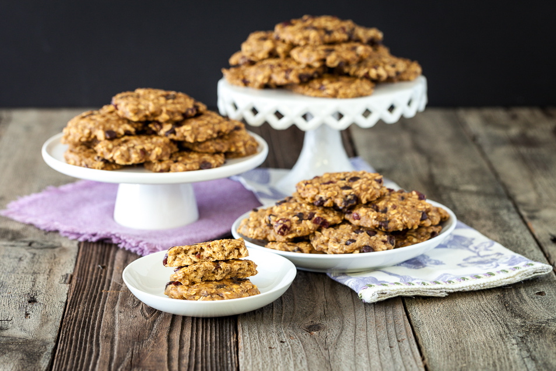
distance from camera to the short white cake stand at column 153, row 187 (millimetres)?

1031 mm

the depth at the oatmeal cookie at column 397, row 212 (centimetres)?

90.5 cm

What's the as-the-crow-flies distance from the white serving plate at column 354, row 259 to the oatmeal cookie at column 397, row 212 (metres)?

0.060 m

